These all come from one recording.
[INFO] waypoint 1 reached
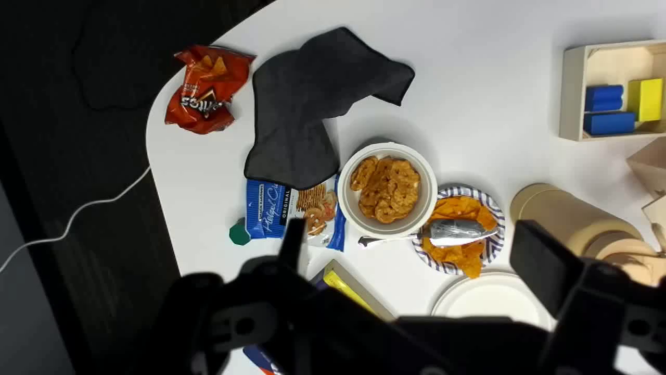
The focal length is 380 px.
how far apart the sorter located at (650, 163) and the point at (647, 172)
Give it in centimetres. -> 1.8 cm
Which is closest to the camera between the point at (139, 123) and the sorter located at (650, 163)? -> the sorter located at (650, 163)
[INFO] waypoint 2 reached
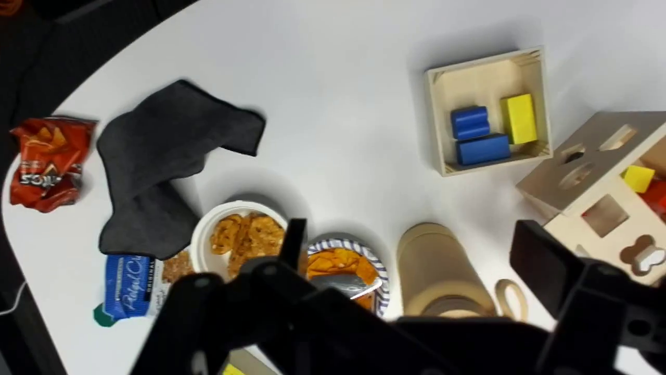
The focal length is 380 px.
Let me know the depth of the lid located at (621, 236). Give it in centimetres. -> 40.1 cm
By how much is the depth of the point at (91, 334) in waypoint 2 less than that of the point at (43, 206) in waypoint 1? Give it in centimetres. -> 94.9 cm
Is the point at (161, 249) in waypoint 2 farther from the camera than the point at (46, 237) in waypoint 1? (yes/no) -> no
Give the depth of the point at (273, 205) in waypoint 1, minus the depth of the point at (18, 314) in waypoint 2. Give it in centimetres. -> -94.3 cm
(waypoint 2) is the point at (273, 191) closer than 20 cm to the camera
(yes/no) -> no
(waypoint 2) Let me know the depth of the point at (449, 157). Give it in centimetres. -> 52.9 cm
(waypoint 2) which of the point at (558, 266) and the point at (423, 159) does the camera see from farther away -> the point at (423, 159)
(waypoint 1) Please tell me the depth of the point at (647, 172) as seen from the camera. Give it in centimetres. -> 57.6 cm
